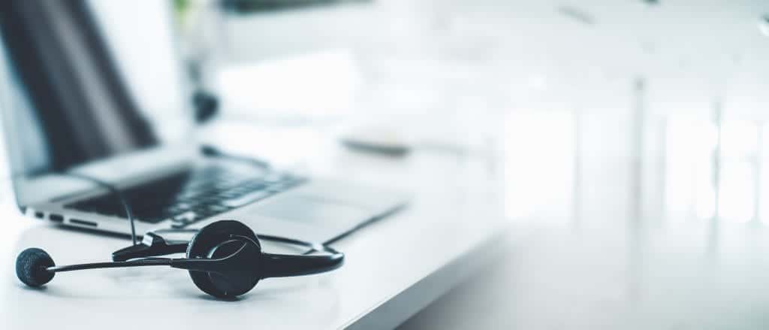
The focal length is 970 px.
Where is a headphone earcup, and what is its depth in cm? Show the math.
Pixel: (211, 246)
Edge pixels: (215, 296), (223, 220)
Size in pixels = √((223 - 215)² + (296 - 220)²) = 76 px
Physical size ≈ 5.8 cm
Distance from the camera = focal length × physical size / size in pixels = 970 × 5.8 / 76 = 74.0 cm
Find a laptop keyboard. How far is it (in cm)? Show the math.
Pixel: (189, 195)
Edge pixels: (67, 207), (302, 179)
Size in pixels = √((302 - 67)² + (207 - 179)²) = 237 px
Physical size ≈ 23.0 cm
Distance from the camera = focal length × physical size / size in pixels = 970 × 23.0 / 237 = 94.1 cm
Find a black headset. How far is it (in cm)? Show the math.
Pixel: (205, 259)
Edge pixels: (16, 264), (344, 257)
Size in pixels = √((344 - 16)² + (264 - 257)²) = 328 px
Physical size ≈ 24.8 cm
Distance from the camera = focal length × physical size / size in pixels = 970 × 24.8 / 328 = 73.3 cm
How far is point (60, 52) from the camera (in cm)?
105.7
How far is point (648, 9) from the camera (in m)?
0.874
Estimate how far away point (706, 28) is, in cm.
85.0
